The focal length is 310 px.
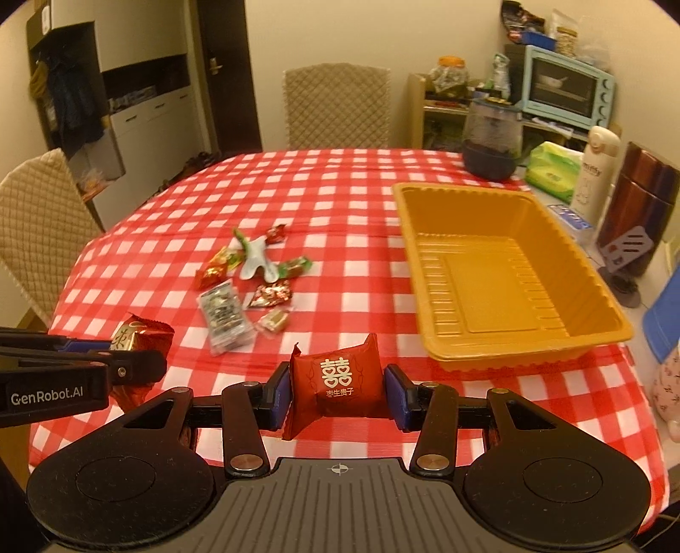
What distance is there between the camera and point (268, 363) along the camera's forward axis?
28.1cm

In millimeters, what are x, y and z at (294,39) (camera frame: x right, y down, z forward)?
(-204, -1153, 1088)

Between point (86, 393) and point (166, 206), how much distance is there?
1.861 feet

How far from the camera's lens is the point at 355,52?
1.113 m

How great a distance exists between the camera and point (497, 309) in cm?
31.7

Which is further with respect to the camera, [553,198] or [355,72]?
[355,72]

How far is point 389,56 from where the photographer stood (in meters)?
1.103

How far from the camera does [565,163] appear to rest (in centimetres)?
49.0

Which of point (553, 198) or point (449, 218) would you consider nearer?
point (449, 218)

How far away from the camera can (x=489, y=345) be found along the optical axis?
0.208 meters

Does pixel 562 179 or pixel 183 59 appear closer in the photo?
pixel 562 179

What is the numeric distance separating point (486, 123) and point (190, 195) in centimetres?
60.2

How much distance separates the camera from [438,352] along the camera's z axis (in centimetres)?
20.7

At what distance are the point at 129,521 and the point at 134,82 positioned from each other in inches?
117.57

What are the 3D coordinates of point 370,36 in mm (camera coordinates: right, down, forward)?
(136, -1128, 1050)

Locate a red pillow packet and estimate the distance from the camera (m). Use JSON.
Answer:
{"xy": [336, 383], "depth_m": 0.126}

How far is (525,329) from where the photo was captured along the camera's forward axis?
0.293m

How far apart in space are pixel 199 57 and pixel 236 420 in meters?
3.495
